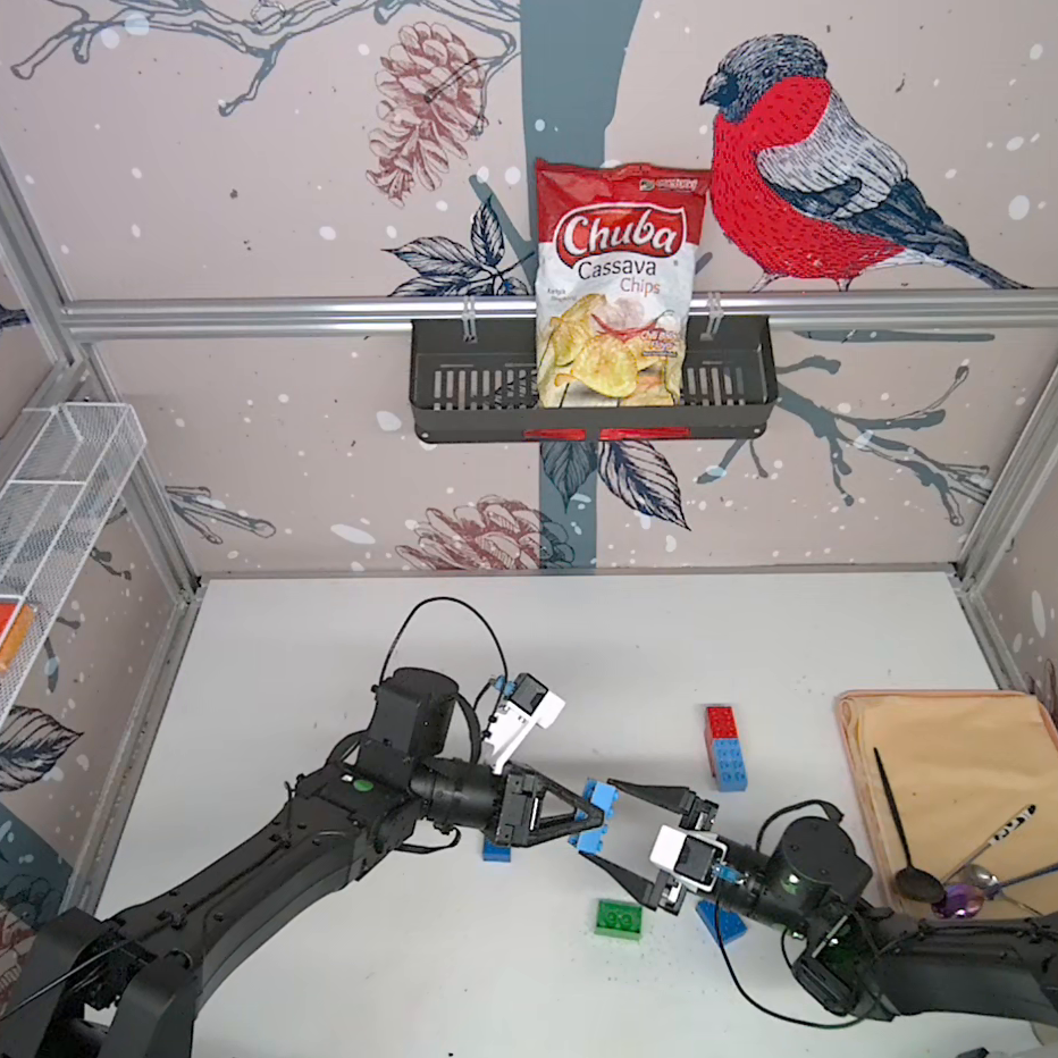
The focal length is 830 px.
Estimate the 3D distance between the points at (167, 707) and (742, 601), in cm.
81.1
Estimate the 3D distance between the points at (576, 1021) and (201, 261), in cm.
91.7
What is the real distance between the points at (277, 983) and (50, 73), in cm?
92.5
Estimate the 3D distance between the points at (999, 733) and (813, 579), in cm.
33.9
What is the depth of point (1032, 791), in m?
0.989
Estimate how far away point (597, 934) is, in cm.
88.3
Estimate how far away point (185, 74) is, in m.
0.792
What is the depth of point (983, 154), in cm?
85.4
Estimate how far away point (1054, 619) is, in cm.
110.5
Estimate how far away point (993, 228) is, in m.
0.915
